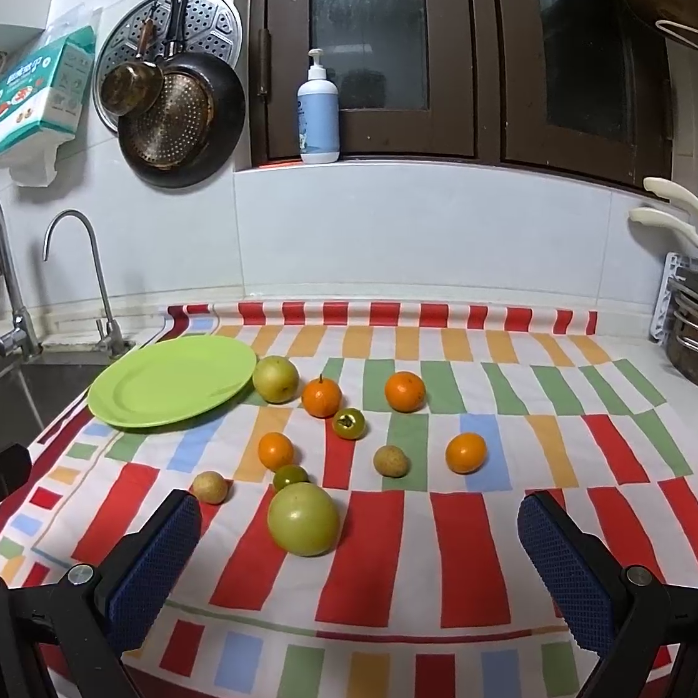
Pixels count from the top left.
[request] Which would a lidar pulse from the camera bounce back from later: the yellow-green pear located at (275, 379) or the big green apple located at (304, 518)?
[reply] the yellow-green pear
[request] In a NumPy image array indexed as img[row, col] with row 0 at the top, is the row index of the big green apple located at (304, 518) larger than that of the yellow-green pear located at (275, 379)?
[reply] yes
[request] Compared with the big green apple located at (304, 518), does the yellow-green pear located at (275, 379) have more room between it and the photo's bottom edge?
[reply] yes
